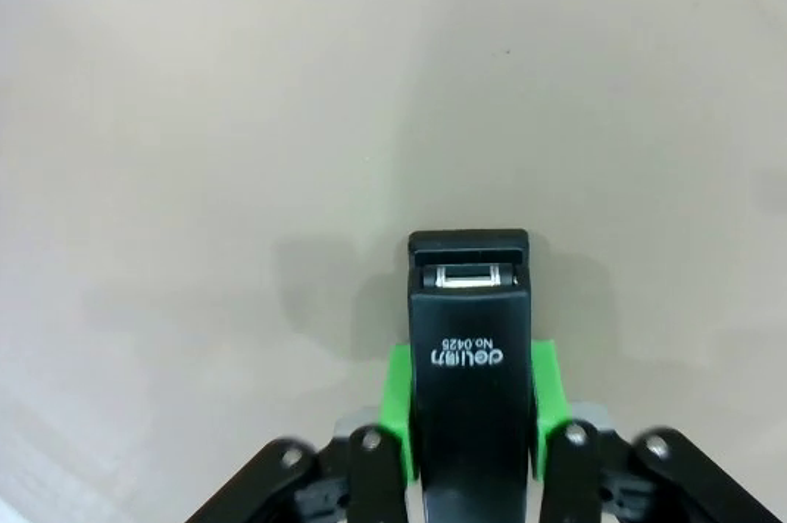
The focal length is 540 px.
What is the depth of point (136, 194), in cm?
14.2
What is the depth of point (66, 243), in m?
0.15
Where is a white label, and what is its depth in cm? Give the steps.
Location: (458, 351)
Edge pixels: (431, 352), (502, 352)
Size in the image = 502 − 431 = 71 px
Real size ≈ 1.5 cm
Depth = focal length × real size / size in the image = 540 × 1.5 / 71 = 11.4 cm
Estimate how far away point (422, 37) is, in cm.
12.6
